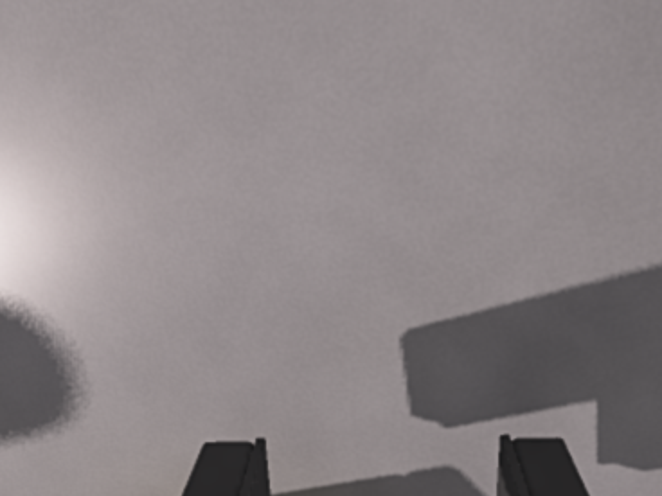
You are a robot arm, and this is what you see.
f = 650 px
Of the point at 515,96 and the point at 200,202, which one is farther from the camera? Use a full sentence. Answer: Between the point at 200,202 and the point at 515,96, the one lying at greater depth is the point at 200,202.
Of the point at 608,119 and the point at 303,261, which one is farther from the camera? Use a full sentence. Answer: Between the point at 303,261 and the point at 608,119, the one lying at greater depth is the point at 303,261.
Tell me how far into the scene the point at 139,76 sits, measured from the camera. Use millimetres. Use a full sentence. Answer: The camera sees the point at 139,76 at a depth of 107 mm.
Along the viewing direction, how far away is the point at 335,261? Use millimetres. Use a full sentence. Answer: The point at 335,261 has a depth from the camera of 110 mm.
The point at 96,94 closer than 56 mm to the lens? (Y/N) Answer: N
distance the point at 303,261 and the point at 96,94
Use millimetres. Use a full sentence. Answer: distance from the point at 303,261 to the point at 96,94 is roughly 43 mm
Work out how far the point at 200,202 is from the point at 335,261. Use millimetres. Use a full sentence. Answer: The real-world distance between the point at 200,202 and the point at 335,261 is approximately 25 mm.
